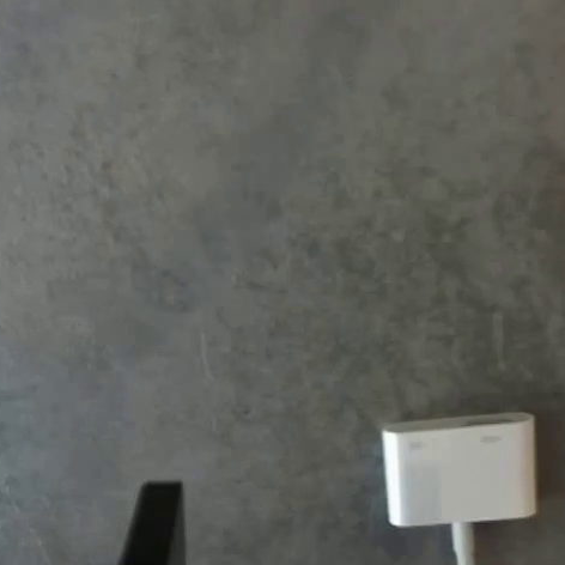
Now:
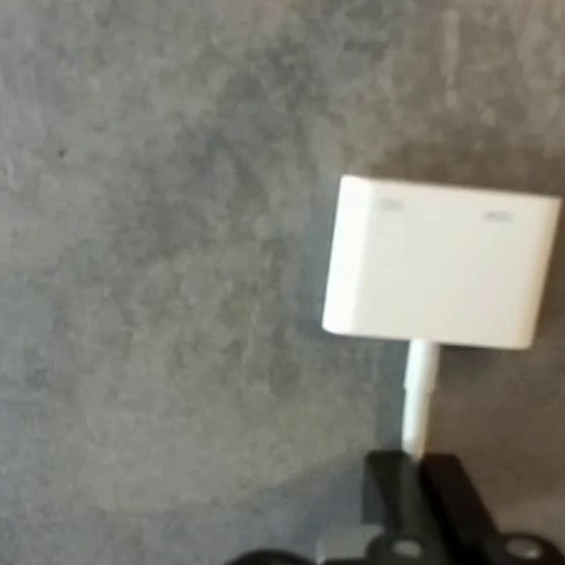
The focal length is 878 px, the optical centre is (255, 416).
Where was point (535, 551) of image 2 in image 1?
on the gripper
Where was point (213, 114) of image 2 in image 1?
[342, 383]
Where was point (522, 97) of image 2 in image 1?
[551, 362]
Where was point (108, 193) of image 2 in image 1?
[276, 432]
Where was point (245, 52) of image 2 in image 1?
[362, 346]
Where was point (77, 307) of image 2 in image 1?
[258, 501]
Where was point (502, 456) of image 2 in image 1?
out of view
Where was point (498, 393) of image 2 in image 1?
[551, 551]
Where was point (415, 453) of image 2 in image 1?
out of view
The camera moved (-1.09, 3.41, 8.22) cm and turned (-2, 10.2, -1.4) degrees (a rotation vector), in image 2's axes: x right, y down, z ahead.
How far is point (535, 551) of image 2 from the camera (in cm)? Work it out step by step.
Same point in image 1: it moves with the camera, so can't triangulate
Estimated depth ≈ 12.7 cm
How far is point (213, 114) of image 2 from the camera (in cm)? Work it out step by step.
Same point in image 1: (342, 383)
Lens distortion: small
Corrected for the turn = (342, 383) rotated by (2, -10.2, 1.4) degrees = (186, 352)
Disparity in y = 352 - 114 = 238 px
Pixels from centre = 352 - 416 = -64 px
Depth = (focal length × move down - pixels from centre × move ahead) / disparity = (878 × 3.41 - (-64) × 8.22) / 238 = (2993.98 - (-526.08)) / 238 = 3520.06 / 238 = 14.8 cm
